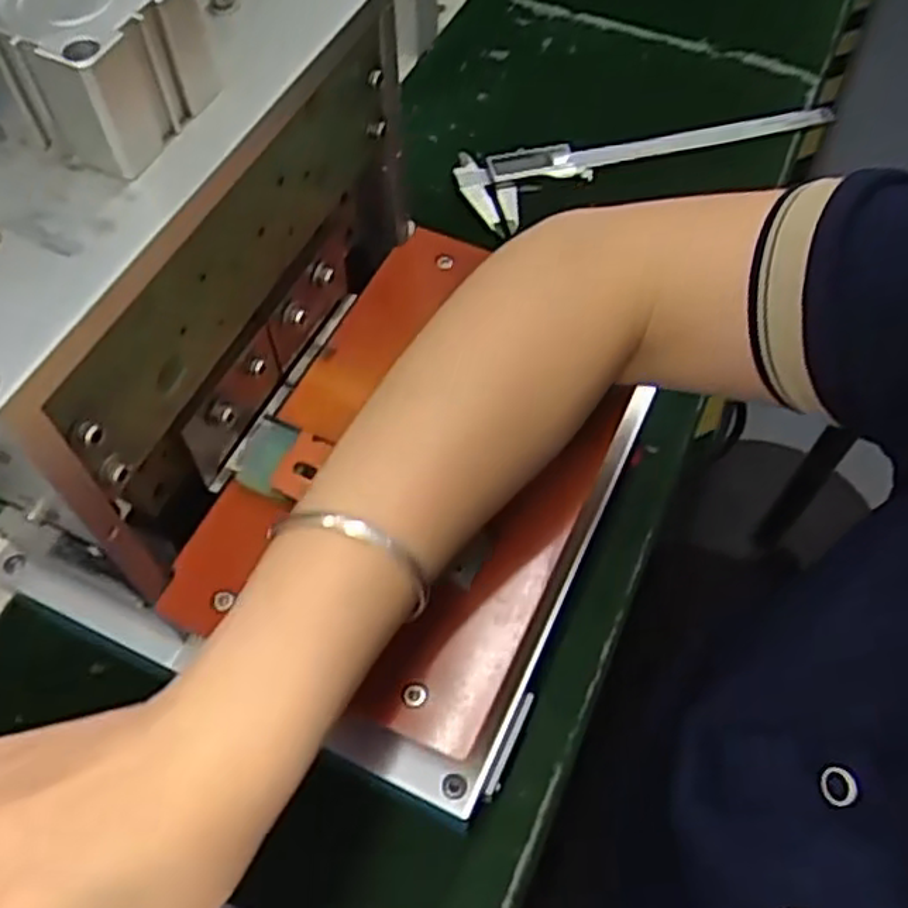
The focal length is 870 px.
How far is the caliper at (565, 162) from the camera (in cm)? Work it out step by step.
Edges: (454, 167), (831, 119)
True size ≈ 27.5 cm
Size in the image = √((831 - 454)² + (167 - 119)²) = 380 px
Distance from the camera = focal length × true size / size in the image = 870 × 27.5 / 380 = 63.0 cm
